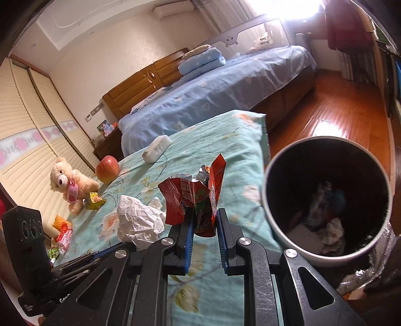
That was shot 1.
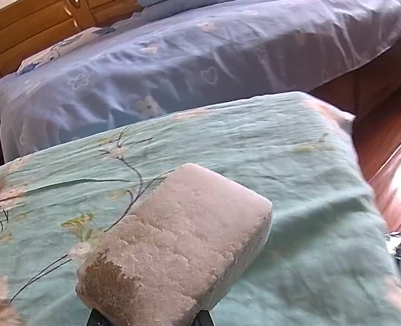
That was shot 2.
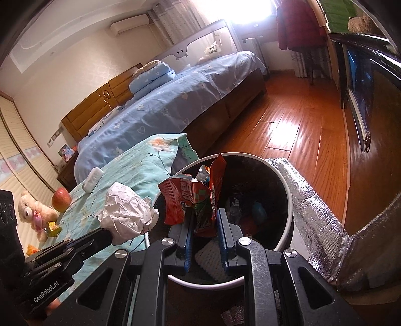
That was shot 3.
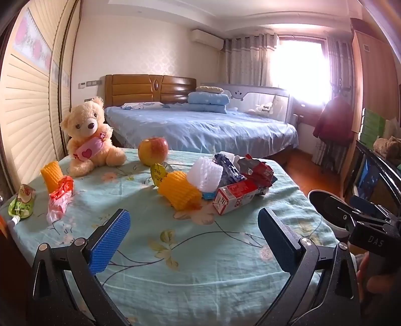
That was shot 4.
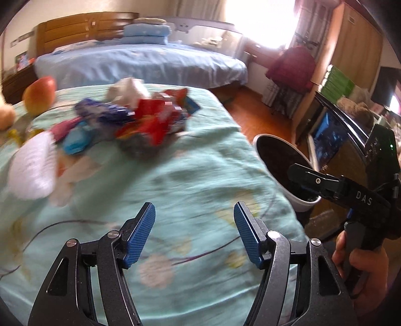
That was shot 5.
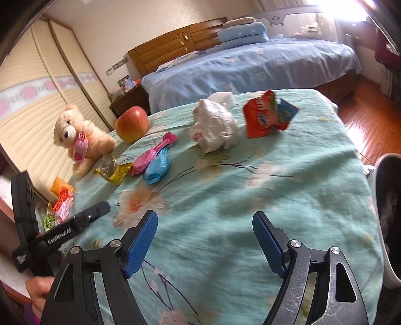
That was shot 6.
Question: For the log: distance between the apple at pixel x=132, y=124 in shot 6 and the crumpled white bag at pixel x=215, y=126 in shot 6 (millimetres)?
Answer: That's roughly 232mm.

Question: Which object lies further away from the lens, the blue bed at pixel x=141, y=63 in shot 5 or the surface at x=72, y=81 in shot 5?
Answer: I'd go with the blue bed at pixel x=141, y=63 in shot 5.

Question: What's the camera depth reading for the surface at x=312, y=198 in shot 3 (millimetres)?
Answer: About 350mm.

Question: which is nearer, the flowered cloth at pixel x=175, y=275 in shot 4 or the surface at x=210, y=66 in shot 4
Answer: Should be the flowered cloth at pixel x=175, y=275 in shot 4.

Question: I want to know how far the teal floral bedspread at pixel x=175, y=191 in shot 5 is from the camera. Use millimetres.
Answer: Roughly 164mm from the viewpoint.

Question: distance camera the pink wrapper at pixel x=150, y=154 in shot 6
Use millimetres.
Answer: That's 260mm.

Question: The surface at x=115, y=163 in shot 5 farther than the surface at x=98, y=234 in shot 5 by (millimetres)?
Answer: 59mm, approximately.

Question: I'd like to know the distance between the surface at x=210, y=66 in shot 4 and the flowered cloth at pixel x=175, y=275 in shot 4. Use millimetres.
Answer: Around 3674mm, point to point.

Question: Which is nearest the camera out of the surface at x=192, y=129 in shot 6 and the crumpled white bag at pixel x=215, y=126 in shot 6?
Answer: The crumpled white bag at pixel x=215, y=126 in shot 6 is nearer the lens.

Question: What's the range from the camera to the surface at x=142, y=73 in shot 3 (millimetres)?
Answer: 1429mm.

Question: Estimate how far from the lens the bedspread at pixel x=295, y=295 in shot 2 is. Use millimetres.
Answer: Its depth is about 152mm.

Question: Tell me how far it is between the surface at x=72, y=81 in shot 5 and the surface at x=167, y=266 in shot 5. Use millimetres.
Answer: My estimate is 528mm.

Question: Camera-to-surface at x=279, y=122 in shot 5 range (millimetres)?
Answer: Its depth is about 1747mm.

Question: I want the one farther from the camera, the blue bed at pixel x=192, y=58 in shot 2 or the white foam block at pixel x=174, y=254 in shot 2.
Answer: The blue bed is more distant.

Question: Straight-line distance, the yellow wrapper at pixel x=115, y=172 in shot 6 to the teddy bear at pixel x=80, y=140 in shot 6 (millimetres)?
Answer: I get 235mm.

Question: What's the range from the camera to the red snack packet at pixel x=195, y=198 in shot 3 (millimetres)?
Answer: Looks like 108mm.

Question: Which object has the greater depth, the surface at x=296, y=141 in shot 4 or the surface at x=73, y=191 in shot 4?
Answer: The surface at x=296, y=141 in shot 4 is the farther one.

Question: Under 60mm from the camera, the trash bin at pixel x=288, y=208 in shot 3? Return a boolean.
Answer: False

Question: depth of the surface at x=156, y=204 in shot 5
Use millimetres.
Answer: It's about 148mm away.

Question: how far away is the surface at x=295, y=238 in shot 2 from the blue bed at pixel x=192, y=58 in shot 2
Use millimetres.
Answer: My estimate is 493mm.

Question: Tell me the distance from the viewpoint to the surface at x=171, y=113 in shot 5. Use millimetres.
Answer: It's 182mm away.

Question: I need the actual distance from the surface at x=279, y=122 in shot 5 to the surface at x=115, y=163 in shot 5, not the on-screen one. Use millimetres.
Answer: My estimate is 2077mm.

